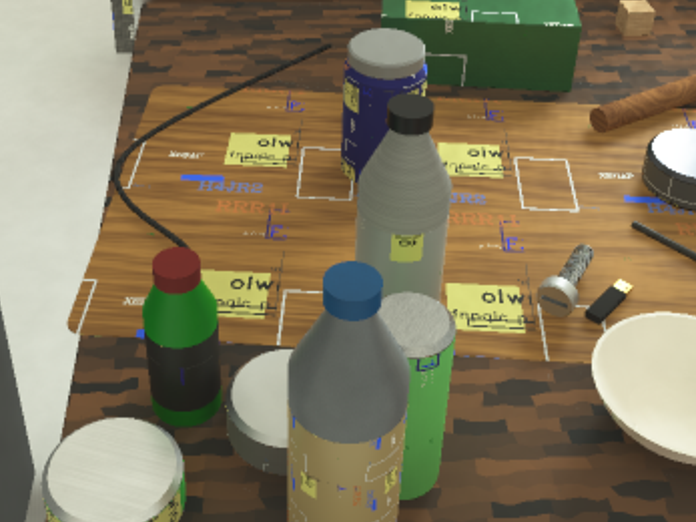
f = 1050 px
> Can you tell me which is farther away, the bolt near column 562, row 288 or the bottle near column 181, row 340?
the bolt
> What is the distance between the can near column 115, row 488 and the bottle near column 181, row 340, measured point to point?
roughly 3.8 in
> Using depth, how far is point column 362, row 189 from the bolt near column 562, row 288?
roughly 7.6 in
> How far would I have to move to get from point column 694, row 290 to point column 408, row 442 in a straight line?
roughly 12.6 in
